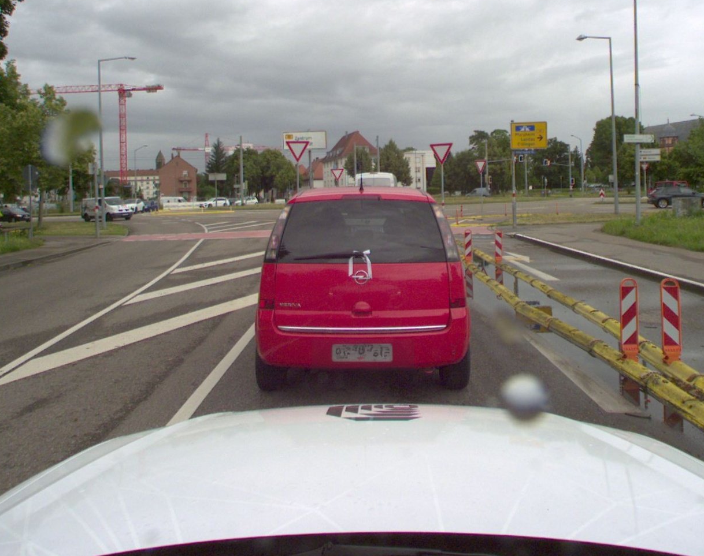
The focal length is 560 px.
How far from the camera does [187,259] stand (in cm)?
1491

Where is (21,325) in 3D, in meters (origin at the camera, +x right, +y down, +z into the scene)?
(-4.29, 0.56, 7.57)

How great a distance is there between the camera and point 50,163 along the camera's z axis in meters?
34.0

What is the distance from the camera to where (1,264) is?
15146 millimetres

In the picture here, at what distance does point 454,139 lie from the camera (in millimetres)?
18449

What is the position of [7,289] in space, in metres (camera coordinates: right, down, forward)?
(-6.52, 0.16, 10.97)

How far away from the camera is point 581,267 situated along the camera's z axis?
11.5 meters

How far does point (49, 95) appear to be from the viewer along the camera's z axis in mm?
34230

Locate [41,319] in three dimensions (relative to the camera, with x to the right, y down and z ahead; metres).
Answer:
(-4.18, 0.51, 7.86)

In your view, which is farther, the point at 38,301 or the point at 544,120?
the point at 544,120

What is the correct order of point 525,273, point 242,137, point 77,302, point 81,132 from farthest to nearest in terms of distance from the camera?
1. point 242,137
2. point 81,132
3. point 525,273
4. point 77,302

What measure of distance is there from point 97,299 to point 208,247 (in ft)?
28.8

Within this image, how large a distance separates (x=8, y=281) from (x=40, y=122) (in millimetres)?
25726

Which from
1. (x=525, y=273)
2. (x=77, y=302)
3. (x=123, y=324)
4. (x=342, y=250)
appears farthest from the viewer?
(x=525, y=273)

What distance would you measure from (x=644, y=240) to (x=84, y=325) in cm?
1357

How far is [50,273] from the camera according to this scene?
1350 cm

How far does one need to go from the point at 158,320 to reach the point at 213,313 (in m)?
0.69

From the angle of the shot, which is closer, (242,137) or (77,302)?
(77,302)

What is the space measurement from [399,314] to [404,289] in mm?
181

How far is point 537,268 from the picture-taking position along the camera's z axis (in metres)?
11.5

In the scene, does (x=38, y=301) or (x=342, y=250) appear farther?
(x=38, y=301)

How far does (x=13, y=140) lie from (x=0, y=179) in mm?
8351

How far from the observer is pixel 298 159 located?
61.8 ft
